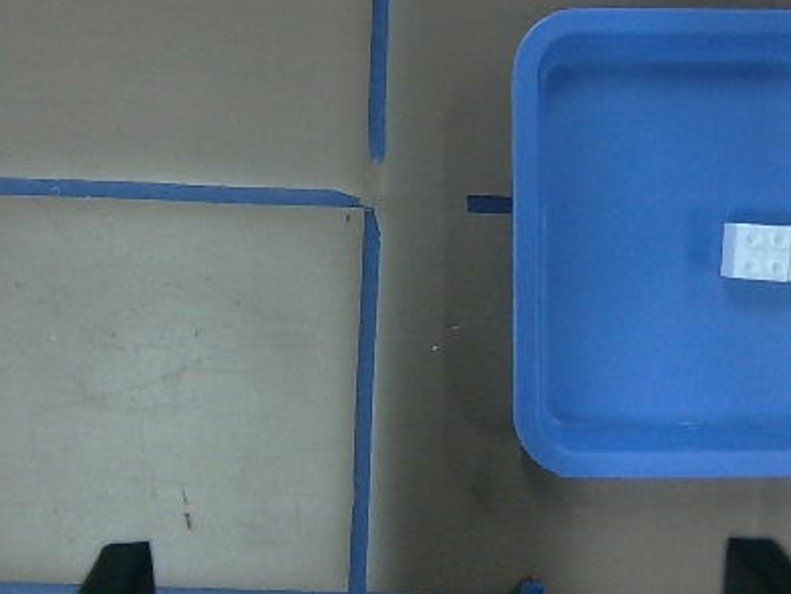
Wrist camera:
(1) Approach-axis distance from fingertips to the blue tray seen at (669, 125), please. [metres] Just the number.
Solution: 0.413
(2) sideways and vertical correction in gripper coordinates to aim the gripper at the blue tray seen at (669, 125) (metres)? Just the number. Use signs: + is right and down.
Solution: 0.164, -0.065
